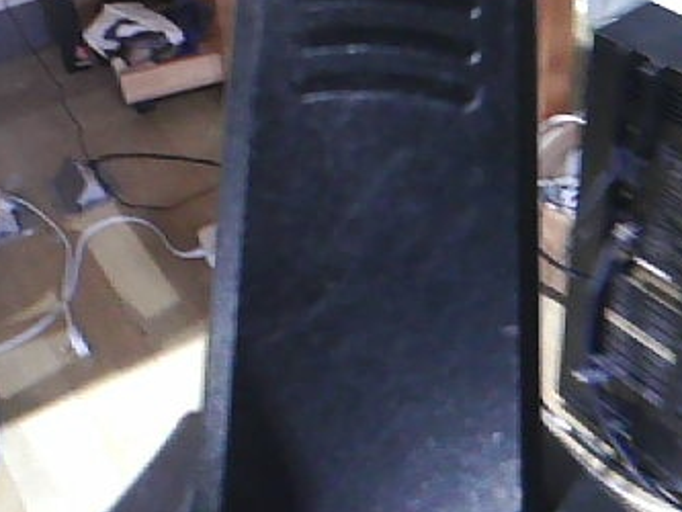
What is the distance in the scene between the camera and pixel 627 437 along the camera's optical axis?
1221 millimetres

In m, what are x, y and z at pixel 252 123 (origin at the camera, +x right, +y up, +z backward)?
(-0.009, 0.013, -0.101)

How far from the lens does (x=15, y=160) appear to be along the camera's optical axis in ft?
6.107

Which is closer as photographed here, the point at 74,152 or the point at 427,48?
the point at 427,48

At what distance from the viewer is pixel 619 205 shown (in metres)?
1.060

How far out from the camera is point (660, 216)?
1.028 meters

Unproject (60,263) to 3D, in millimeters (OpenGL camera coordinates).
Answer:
(-453, -11, -1643)

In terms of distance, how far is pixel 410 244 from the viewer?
3.87 inches

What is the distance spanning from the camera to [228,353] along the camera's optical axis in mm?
99

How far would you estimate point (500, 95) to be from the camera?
0.342 ft

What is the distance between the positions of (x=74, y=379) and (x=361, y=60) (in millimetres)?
1430

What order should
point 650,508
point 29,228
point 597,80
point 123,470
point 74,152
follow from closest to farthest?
point 597,80, point 650,508, point 123,470, point 29,228, point 74,152

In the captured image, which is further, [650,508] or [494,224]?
[650,508]

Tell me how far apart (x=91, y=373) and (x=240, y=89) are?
142.4 centimetres

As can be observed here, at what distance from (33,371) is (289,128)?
1467 millimetres

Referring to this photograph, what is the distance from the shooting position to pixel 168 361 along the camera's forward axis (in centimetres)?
148.1

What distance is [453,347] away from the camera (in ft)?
0.300

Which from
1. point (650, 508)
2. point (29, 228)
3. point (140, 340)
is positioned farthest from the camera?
point (29, 228)

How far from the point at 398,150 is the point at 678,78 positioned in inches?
35.13

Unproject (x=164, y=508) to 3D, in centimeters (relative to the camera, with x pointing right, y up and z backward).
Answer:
(-1.6, -2.3, -9.3)

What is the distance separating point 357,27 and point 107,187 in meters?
1.727

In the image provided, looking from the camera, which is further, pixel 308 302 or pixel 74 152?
pixel 74 152

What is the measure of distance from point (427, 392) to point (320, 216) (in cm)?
2.1
